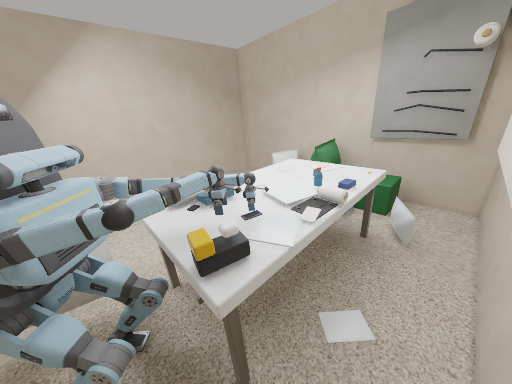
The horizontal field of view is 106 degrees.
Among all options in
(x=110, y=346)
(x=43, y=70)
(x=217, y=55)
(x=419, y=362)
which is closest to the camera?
(x=110, y=346)

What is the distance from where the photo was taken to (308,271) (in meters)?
1.75

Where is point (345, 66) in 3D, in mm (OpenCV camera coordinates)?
(1311, -1839, 2811)

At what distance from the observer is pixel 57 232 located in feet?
1.76

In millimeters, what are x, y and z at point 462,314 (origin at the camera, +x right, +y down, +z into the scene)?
(1398, 830, 1299)

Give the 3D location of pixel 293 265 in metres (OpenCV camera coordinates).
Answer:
(0.358, 0.702, 1.833)

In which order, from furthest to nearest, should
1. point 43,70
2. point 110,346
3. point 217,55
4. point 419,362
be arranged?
point 217,55
point 43,70
point 419,362
point 110,346

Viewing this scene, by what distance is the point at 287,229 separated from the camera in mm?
1052

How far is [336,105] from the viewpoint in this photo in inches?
120.94

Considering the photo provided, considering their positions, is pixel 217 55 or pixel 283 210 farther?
pixel 217 55

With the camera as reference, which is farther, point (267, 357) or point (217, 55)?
point (217, 55)

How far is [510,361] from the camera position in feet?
2.42

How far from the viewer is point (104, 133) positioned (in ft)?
9.81

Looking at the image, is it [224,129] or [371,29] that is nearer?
[371,29]

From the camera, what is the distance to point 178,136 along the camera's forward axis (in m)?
3.76

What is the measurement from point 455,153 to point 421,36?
1.39 m

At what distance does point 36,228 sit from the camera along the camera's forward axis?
0.53m

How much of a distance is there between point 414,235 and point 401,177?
0.87 meters

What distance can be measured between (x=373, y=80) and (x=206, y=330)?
11.208ft

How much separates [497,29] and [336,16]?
1.78 meters

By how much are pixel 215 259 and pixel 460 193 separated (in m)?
3.11

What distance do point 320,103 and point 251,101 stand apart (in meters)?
1.73

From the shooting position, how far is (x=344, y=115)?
3032 mm
